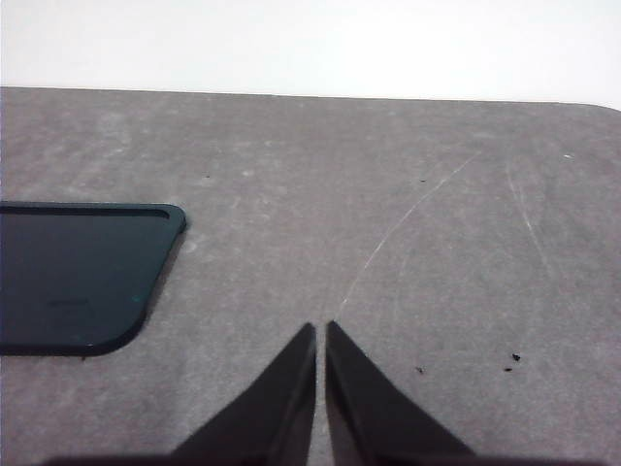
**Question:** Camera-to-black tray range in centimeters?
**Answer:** 30.3

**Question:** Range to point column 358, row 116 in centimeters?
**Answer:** 62.1

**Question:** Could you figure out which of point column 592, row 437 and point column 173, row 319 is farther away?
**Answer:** point column 173, row 319

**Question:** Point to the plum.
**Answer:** no plum in this image

